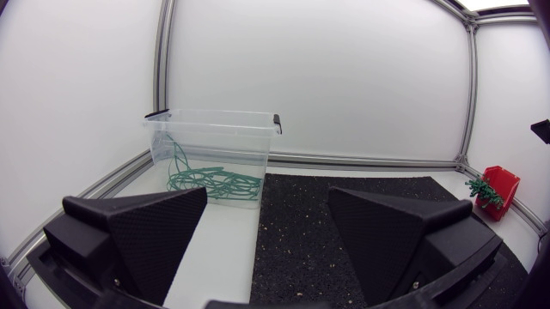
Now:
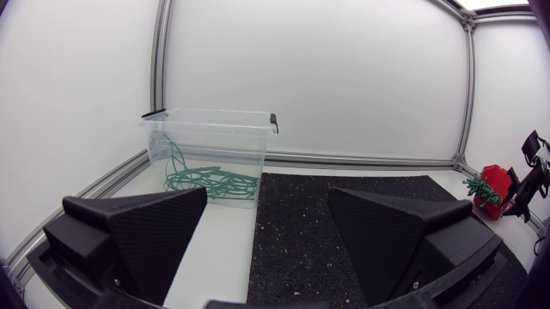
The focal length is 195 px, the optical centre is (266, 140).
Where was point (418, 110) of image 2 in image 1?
[420, 111]
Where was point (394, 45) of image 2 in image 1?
[396, 45]
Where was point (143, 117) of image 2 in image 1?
[146, 117]
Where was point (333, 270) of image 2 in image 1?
[336, 271]
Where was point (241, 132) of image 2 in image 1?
[244, 133]
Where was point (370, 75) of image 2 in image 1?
[373, 75]
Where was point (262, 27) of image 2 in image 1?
[265, 27]
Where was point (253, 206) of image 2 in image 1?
[257, 207]
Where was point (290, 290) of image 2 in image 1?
[292, 291]
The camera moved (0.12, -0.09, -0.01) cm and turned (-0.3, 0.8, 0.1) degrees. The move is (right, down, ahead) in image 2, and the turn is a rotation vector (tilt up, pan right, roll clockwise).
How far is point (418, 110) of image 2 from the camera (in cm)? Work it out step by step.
In image 1: (420, 111)
Lens distortion: too large to triangulate
Depth by eye ≈ 59.4 cm
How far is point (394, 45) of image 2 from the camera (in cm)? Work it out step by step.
In image 1: (396, 45)
Lens distortion: too large to triangulate
Depth by eye ≈ 53.3 cm
